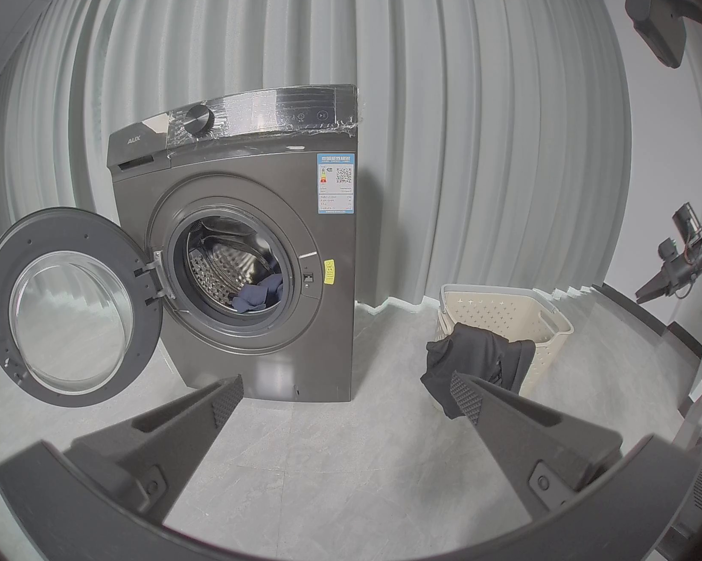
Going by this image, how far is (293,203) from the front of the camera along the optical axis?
0.391 metres

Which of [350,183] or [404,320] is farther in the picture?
[404,320]

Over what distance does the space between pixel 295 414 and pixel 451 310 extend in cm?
61.9

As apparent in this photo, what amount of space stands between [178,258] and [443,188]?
1.093 m

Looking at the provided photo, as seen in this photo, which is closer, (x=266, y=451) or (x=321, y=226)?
(x=321, y=226)

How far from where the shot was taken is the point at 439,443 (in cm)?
54.7

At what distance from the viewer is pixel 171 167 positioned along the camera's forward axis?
1.096ft

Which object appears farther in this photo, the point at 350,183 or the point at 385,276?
the point at 385,276

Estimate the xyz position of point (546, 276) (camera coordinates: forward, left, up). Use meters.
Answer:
(1.222, -1.338, 0.011)

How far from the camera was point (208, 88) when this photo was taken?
63.9 cm

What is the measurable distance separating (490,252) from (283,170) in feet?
3.757

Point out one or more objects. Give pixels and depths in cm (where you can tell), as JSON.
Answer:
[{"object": "dark garment", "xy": [476, 358], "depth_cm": 46.1}, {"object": "beige laundry basket", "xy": [551, 319]}, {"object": "grey washing machine", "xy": [266, 282], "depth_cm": 69.5}]

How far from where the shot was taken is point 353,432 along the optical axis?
0.593m

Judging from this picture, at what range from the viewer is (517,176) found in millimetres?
935

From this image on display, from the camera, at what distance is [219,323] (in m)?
0.521

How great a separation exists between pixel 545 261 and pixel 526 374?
1.096m

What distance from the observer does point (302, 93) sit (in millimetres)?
302

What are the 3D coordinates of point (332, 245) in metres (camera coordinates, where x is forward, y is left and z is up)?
(0.431, 0.037, 0.068)
